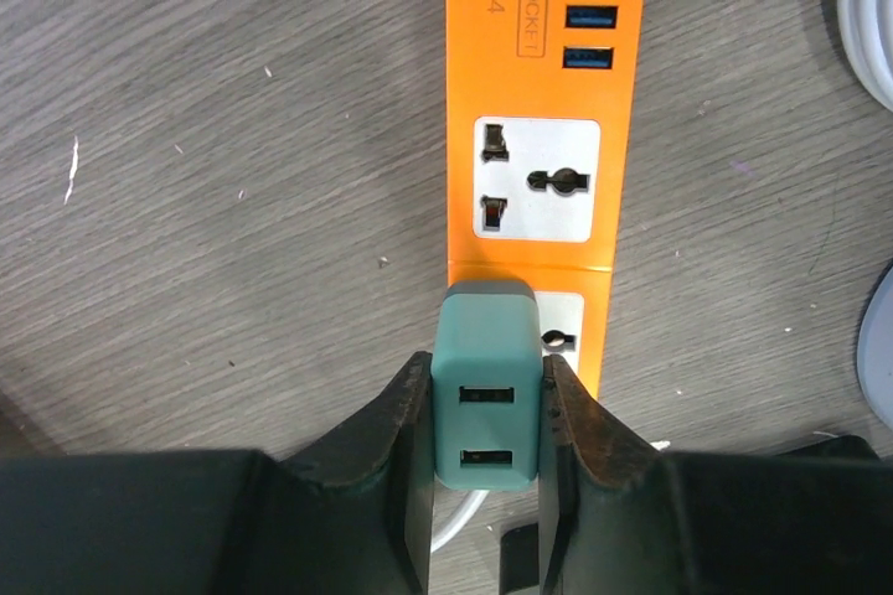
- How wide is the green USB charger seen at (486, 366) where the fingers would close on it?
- 2.4 centimeters
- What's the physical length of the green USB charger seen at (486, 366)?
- 5.5 centimeters
